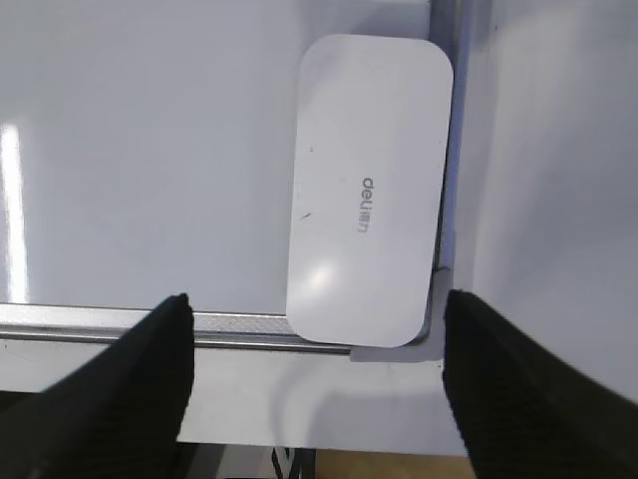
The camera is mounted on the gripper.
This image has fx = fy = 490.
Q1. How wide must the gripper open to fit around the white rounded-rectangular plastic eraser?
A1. 6.2 cm

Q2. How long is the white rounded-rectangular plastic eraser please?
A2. 13.4 cm

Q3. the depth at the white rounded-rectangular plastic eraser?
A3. 20.3 cm

